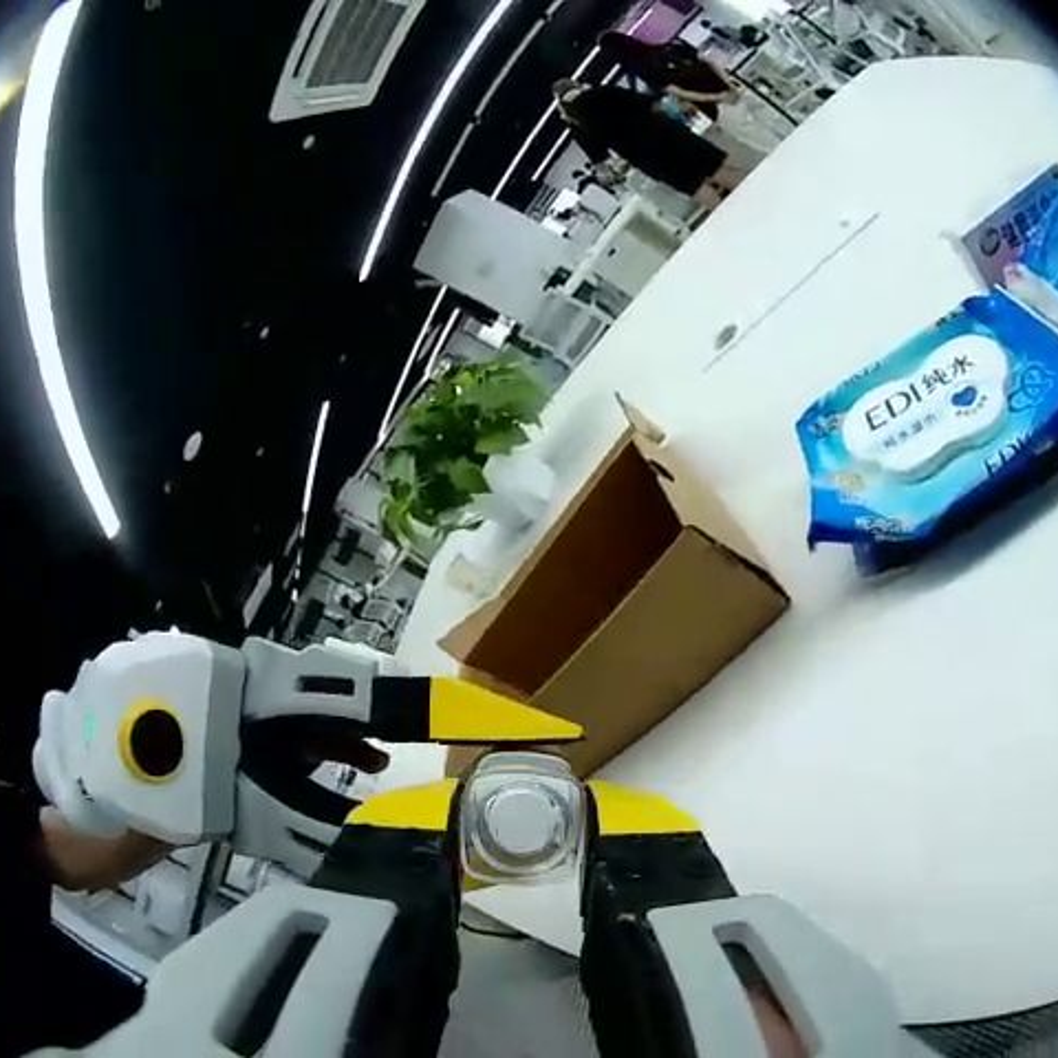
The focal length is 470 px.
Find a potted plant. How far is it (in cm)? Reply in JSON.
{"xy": [468, 419], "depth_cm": 73.1}
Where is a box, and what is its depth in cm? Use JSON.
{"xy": [644, 589], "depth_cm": 23.6}
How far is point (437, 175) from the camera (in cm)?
371.3
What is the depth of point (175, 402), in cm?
232.1
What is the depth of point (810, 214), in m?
0.368
